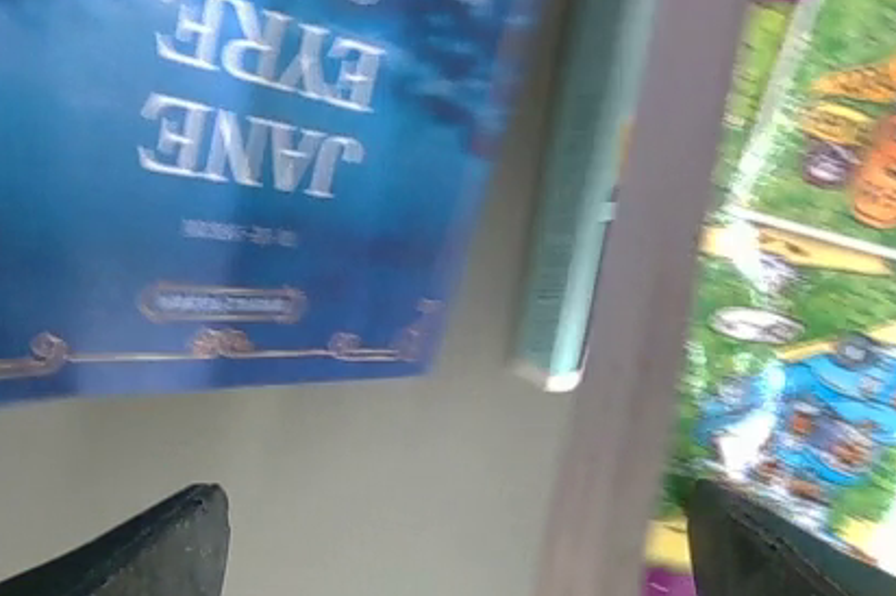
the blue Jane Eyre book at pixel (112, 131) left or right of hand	left
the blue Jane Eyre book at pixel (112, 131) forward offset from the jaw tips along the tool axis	4.2cm
